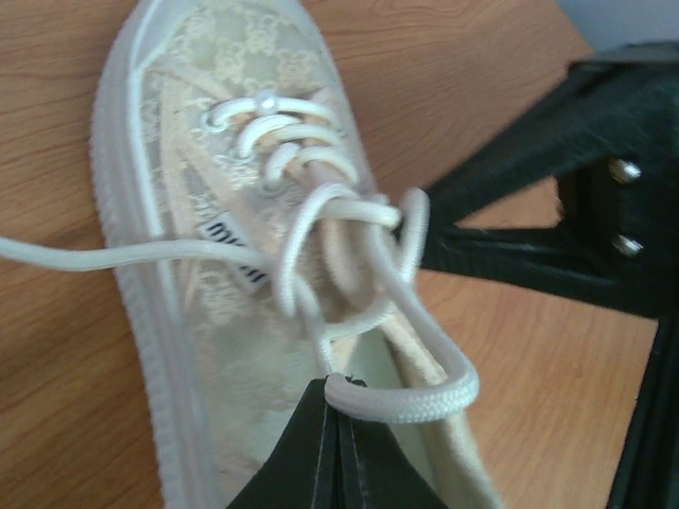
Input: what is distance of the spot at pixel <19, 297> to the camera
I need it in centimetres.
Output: 13.1 cm
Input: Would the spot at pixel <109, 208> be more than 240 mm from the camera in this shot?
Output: no
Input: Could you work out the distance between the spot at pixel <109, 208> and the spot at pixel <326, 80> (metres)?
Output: 0.095 m
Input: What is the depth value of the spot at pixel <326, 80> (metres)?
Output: 0.167 m
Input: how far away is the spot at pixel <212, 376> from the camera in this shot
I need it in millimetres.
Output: 103 mm
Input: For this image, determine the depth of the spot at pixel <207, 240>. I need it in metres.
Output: 0.112 m
